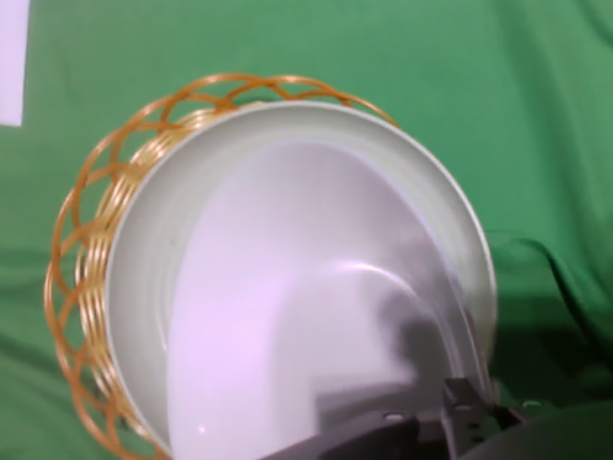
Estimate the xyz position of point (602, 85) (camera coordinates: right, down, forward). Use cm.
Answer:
(15.3, -7.5, 33.3)

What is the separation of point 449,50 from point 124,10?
173 millimetres

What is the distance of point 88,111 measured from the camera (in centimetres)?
36.2

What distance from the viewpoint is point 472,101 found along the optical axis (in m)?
0.34

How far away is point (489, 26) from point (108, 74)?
0.20 m

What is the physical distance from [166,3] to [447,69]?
15.3cm

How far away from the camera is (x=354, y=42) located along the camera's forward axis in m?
0.35

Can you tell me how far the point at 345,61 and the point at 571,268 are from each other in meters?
0.16

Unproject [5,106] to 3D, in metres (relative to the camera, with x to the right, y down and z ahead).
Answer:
(-0.159, -0.065, 0.368)

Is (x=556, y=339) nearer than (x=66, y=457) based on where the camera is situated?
Yes

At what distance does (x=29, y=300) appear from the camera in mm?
358

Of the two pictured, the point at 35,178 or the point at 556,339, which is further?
the point at 35,178

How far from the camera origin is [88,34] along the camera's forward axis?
365 mm

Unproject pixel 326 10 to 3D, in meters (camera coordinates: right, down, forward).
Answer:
(0.011, -0.116, 0.351)

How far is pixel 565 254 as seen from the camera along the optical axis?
12.97 inches

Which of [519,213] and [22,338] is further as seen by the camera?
[22,338]

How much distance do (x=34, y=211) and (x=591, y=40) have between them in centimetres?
30.5

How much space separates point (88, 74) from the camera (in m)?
0.36

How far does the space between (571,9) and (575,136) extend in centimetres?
6.6

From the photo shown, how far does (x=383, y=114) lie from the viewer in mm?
338

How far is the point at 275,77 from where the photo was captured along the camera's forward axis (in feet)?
1.15
